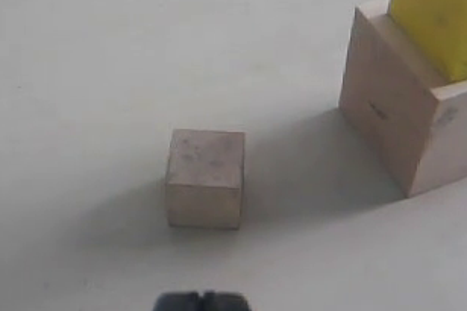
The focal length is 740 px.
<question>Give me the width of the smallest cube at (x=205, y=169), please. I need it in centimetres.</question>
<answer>approx. 4.0 centimetres</answer>
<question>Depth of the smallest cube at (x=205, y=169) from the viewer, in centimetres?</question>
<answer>approx. 39.0 centimetres</answer>
